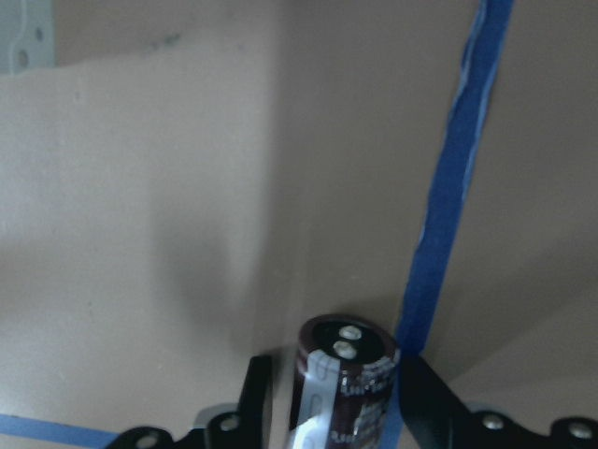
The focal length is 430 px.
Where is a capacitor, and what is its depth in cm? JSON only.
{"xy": [348, 357], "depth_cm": 12.2}
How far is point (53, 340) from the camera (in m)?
0.153
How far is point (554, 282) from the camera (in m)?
0.136
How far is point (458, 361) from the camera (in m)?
0.147
